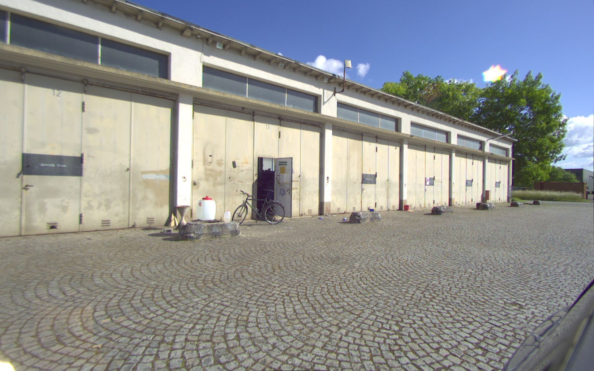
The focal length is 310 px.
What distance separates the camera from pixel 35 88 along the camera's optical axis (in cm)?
695

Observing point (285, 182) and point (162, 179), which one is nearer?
point (162, 179)

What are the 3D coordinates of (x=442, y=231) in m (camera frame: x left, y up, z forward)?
(-4.53, -1.44, 9.33)

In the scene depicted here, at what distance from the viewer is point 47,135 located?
279 inches

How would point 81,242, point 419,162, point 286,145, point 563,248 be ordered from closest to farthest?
point 81,242, point 563,248, point 286,145, point 419,162

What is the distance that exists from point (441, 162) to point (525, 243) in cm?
1254

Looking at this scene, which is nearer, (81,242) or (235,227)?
(81,242)

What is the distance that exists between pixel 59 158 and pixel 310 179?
26.3 feet

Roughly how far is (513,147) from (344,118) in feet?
76.3

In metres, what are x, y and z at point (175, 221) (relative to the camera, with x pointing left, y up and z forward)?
(3.39, -1.10, 8.82)

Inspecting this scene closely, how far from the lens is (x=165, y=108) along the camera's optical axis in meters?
8.77

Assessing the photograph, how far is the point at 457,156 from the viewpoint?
68.0 feet

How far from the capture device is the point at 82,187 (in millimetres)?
7527

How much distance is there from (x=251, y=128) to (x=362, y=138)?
6.07 meters

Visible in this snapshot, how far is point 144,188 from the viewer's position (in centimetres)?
842

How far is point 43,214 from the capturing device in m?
7.07

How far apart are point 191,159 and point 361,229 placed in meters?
5.45

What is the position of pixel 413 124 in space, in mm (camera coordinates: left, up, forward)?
(-6797, 3147, 17375)

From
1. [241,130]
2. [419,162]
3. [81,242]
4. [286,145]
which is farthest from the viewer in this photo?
[419,162]

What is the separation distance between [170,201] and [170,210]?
0.84 ft

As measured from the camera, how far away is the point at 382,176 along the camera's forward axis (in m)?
15.4

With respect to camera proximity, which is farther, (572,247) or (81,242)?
(572,247)

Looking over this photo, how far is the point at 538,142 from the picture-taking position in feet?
97.9
